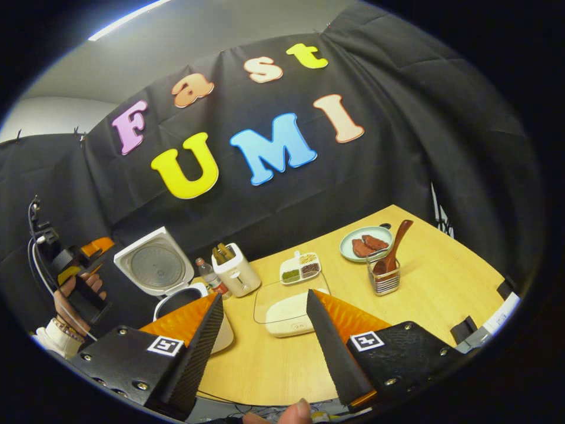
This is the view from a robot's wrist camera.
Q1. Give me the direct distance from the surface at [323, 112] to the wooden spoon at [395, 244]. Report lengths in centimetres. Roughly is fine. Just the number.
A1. 78

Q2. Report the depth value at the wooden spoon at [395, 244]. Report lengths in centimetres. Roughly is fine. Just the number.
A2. 39

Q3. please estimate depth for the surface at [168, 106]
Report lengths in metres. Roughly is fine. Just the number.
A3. 0.70

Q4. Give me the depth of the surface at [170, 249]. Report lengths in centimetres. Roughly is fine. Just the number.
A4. 52

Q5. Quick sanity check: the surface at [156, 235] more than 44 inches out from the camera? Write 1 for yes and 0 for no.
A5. 0

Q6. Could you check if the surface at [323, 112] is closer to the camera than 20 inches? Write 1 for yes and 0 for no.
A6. 0

